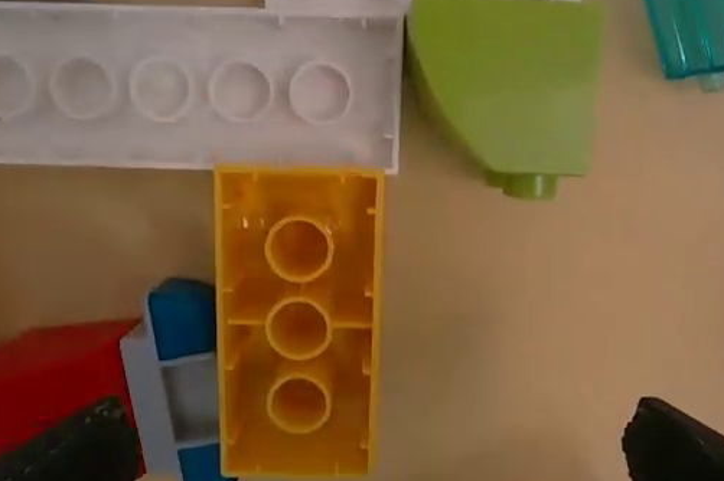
The Euclidean distance from the gripper fingertips to the green block seen at (519, 84) is 6 cm.
The Euclidean distance from the gripper fingertips to the orange-yellow brick seen at (300, 326) is 3 cm.
The Euclidean distance from the gripper fingertips to the white brick seen at (162, 87) is 8 cm.
The Euclidean distance from the gripper fingertips to the red block seen at (38, 398) is 7 cm.
